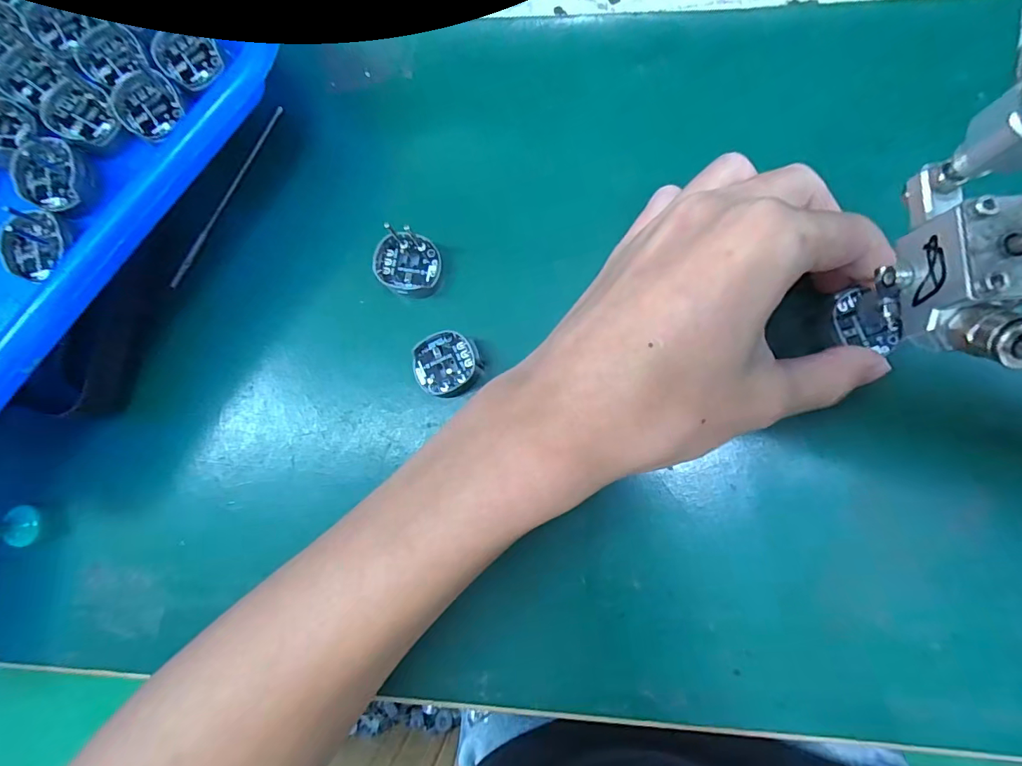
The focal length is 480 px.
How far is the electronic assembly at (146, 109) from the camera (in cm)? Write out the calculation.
Edges: (121, 80), (172, 131)
Actual span ≈ 2.9 cm
Span in the image = √((172 - 121)² + (131 - 80)²) = 72 px
Distance = focal length · actual span / span in the image = 480 · 2.9 / 72 = 19.3 cm
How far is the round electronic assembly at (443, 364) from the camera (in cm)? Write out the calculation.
Edges: (412, 364), (482, 364)
Actual span ≈ 2.9 cm
Span in the image = 482 - 412 = 70 px
Distance = focal length · actual span / span in the image = 480 · 2.9 / 70 = 19.9 cm
